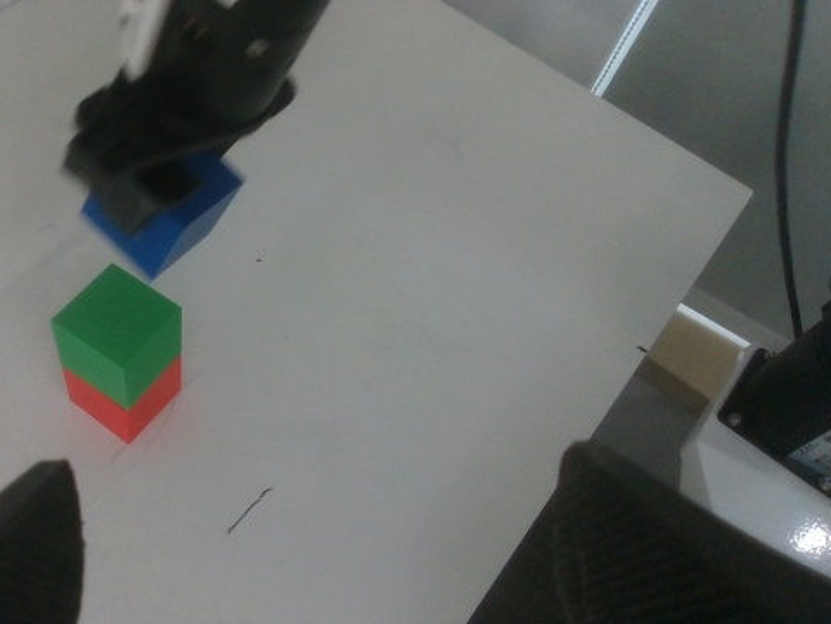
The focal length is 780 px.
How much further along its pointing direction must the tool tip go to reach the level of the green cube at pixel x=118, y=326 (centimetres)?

28.7 cm

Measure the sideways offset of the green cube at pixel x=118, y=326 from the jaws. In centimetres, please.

Left: 9.9 cm

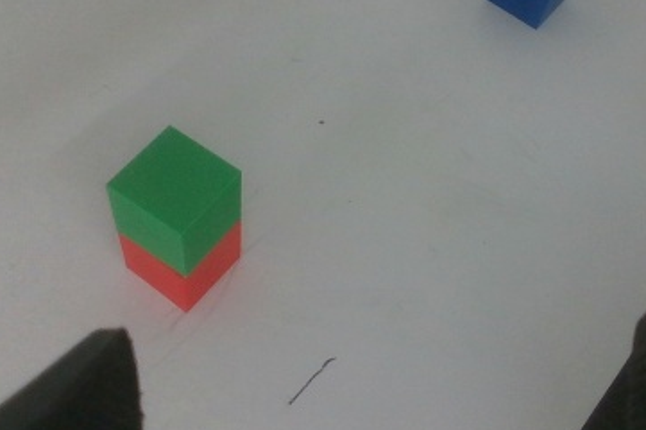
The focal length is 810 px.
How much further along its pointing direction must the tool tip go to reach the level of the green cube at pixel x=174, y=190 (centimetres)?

29.1 cm

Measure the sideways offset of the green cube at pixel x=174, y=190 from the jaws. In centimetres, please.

Left: 10.2 cm

